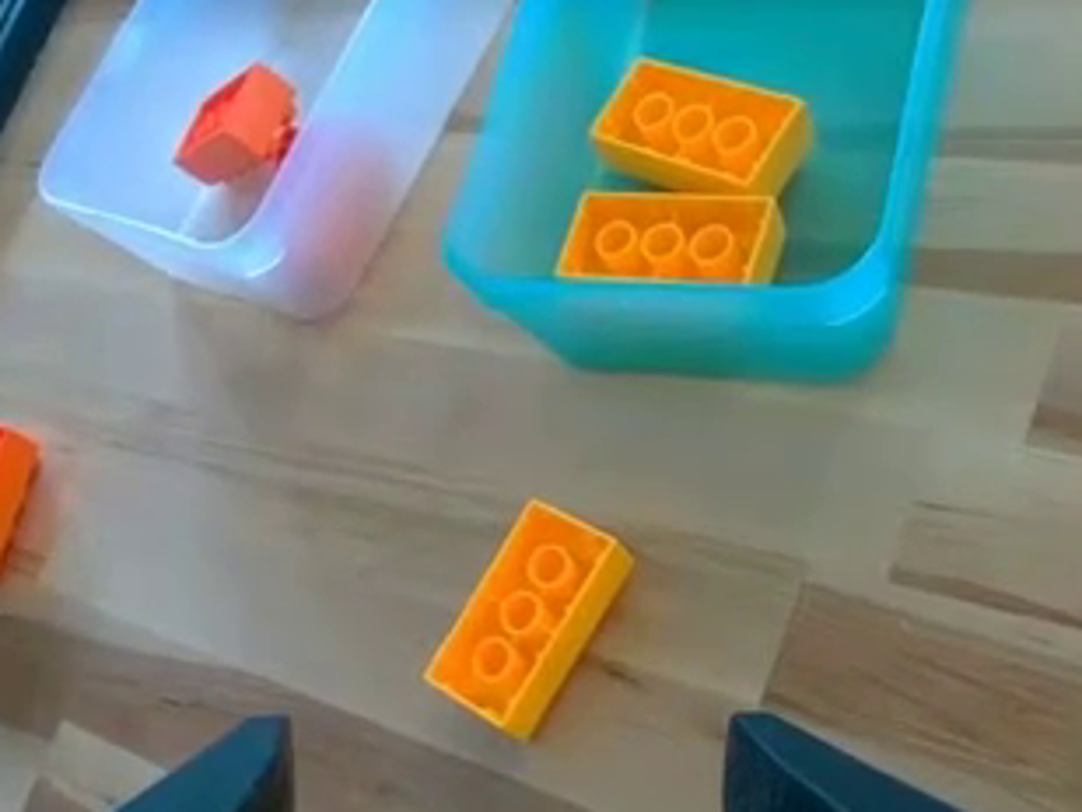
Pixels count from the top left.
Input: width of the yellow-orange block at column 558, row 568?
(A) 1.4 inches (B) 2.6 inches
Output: (A)
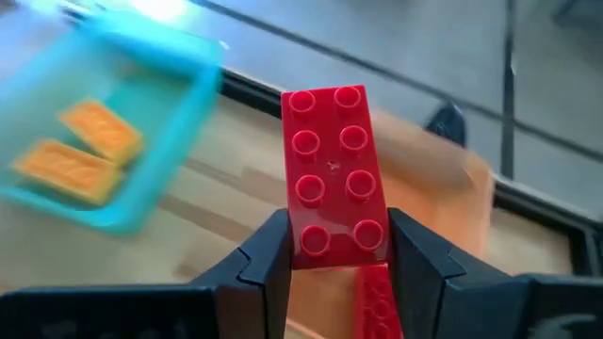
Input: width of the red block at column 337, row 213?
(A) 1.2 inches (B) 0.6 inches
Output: (A)
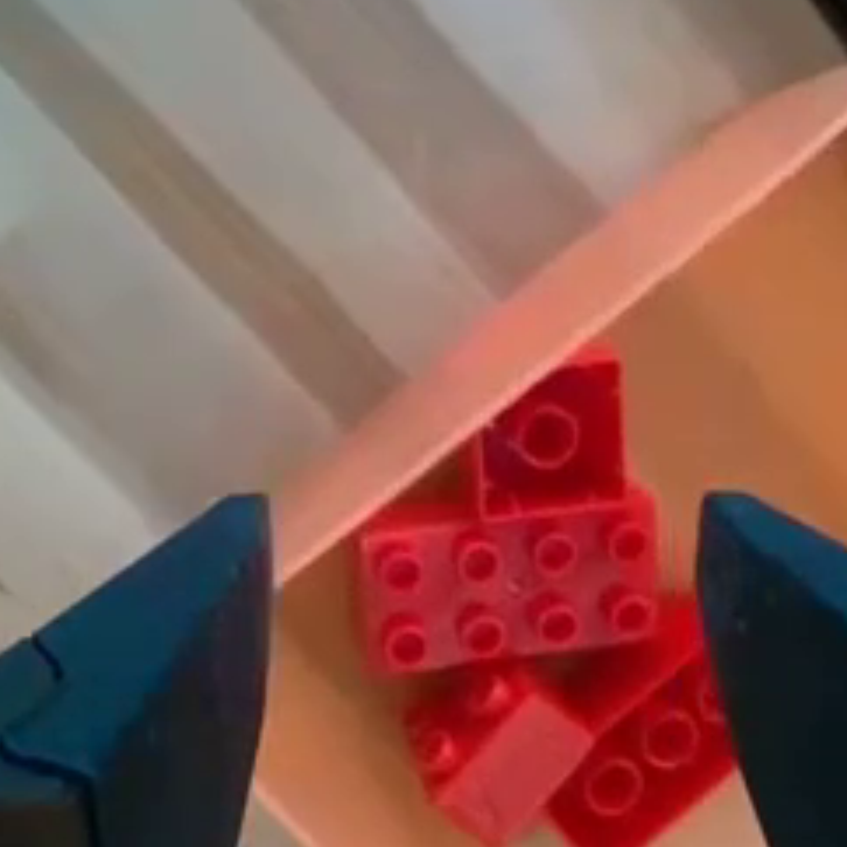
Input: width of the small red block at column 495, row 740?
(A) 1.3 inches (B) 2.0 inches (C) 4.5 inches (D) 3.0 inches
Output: (A)
